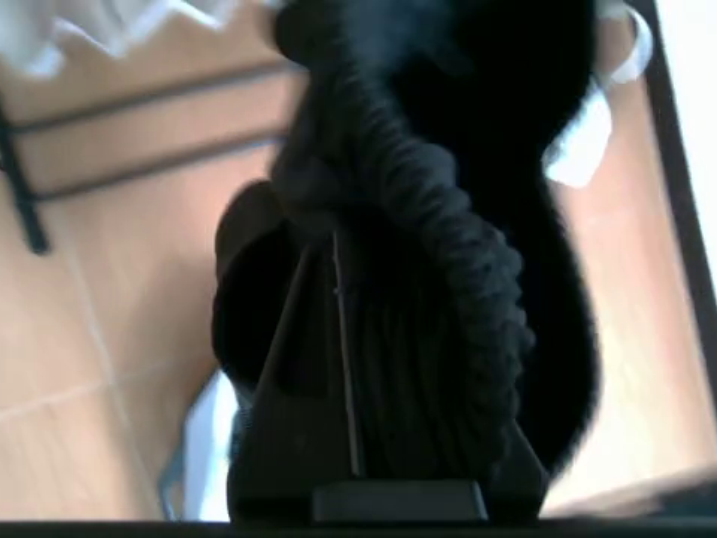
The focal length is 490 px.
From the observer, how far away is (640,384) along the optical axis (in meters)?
1.539

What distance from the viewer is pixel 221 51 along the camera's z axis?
1.170 meters

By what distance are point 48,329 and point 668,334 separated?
68.76 inches

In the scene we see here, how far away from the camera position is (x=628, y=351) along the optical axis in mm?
1527

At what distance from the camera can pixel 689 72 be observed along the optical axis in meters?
1.393

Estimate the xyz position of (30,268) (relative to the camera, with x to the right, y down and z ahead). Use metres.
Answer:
(-0.761, -0.002, 1.066)

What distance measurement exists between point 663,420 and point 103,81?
6.048ft

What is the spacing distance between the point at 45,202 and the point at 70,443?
572 millimetres

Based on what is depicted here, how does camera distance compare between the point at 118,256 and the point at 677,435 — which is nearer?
the point at 118,256

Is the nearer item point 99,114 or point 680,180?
point 99,114

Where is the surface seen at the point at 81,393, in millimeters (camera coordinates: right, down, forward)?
(-661, 297, 1105)

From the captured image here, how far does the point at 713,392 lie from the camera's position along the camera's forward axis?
62.01 inches

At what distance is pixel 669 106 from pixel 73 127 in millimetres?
1611

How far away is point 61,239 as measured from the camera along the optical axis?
1083 mm

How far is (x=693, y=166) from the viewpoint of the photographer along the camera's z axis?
1.460m

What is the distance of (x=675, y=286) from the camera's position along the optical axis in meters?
1.574

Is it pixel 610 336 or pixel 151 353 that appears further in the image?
pixel 610 336

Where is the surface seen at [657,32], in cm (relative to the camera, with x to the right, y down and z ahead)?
(84.1, -66.9, 143.4)

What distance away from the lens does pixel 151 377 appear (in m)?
1.148

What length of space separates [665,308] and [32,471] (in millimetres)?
1809

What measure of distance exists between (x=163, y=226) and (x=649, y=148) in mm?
1429
